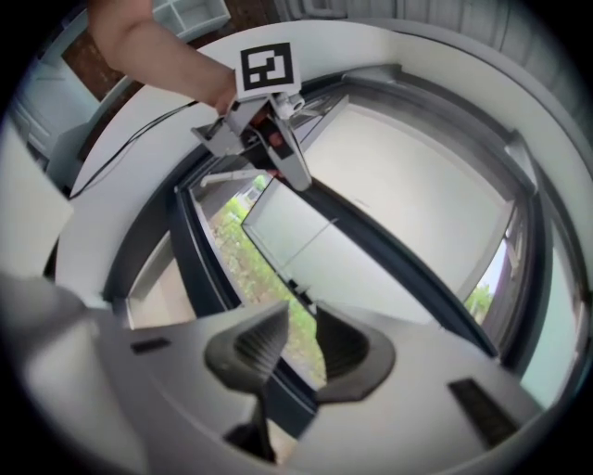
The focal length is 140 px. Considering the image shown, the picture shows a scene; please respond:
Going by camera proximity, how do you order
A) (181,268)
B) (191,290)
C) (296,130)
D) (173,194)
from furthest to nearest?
(296,130) > (173,194) > (181,268) > (191,290)

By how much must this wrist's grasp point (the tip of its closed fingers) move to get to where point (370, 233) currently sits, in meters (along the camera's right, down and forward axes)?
(0.101, -0.052, 0.066)

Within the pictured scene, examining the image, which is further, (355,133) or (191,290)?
(355,133)

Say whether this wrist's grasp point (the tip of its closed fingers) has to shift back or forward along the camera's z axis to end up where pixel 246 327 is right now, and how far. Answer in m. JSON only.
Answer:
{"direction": "back", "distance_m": 0.044}

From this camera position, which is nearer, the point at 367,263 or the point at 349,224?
the point at 349,224

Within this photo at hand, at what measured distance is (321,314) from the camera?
89 mm

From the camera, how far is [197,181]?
0.35m

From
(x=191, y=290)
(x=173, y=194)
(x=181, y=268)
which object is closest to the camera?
(x=191, y=290)

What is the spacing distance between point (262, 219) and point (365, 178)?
0.45m

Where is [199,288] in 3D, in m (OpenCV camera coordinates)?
(-0.178, 0.100, 0.208)

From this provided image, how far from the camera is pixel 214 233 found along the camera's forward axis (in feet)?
6.30

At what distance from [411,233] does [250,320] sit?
1.561 ft

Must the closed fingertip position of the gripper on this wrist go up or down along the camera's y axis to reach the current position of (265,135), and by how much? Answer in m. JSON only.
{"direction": "up", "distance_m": 0.167}

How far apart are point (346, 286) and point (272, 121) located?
457 mm

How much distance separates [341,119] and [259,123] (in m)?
0.57

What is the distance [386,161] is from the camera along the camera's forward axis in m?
0.41

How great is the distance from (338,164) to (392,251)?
438 millimetres

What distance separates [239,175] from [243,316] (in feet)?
1.62

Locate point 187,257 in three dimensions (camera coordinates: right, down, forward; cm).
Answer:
(-22.6, 5.0, 23.7)

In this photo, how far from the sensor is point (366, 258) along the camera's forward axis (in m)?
0.41

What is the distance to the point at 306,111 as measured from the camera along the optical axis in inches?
17.09

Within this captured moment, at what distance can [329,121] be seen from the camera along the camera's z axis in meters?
0.50

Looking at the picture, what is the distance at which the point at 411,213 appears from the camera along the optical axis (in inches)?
14.33

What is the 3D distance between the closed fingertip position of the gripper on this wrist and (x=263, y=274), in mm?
1738

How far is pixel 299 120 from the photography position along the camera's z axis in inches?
18.25

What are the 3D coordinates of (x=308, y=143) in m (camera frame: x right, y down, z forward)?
(0.038, -0.378, 0.530)

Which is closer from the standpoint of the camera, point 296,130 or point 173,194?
point 173,194
